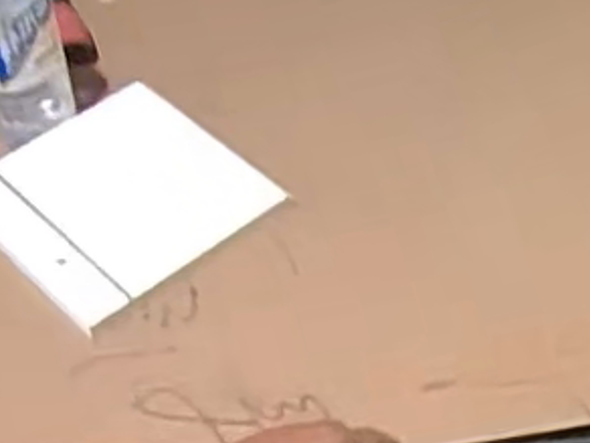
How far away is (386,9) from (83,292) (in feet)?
1.716

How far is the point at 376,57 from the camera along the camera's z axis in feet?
4.098

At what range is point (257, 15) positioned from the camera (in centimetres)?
124.5

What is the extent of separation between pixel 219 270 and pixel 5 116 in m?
0.237

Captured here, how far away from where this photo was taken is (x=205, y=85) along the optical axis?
4.200ft

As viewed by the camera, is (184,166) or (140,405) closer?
(140,405)

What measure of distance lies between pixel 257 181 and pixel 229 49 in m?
0.383

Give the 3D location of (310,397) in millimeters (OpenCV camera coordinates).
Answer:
(10, 120, 798)

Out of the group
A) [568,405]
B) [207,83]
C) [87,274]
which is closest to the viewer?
[568,405]

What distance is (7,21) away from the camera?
0.895m

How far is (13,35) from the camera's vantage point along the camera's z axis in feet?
2.976

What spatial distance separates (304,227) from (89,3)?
0.449m

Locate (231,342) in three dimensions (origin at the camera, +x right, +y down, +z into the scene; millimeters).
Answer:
(-45, 86, 831)

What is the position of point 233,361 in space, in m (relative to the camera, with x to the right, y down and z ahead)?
(-0.043, 0.097, 0.820)

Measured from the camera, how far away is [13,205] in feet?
2.983

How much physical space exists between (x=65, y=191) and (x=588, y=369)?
1.345 ft

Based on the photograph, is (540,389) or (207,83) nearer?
(540,389)

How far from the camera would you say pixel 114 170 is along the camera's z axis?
0.911m

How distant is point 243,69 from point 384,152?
6.89 inches

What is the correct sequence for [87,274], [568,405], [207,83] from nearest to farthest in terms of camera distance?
[568,405]
[87,274]
[207,83]

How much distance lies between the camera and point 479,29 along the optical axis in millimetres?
1230

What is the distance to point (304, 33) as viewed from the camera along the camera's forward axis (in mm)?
1249
